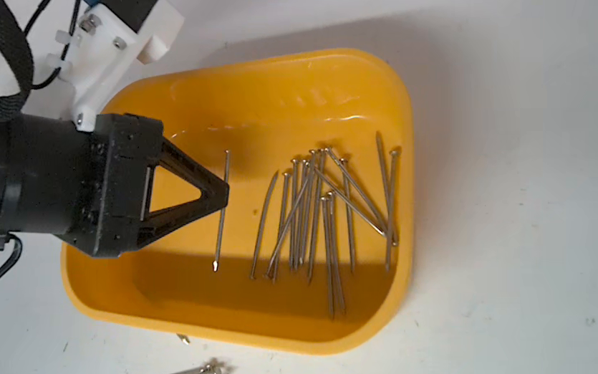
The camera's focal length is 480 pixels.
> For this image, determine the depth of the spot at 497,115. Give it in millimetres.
Approximately 314 mm
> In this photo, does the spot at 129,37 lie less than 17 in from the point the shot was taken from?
Yes
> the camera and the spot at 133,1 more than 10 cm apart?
Yes
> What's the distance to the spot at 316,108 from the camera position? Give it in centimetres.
Approximately 34.4 cm
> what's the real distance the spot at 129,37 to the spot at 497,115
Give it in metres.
Approximately 0.226 m
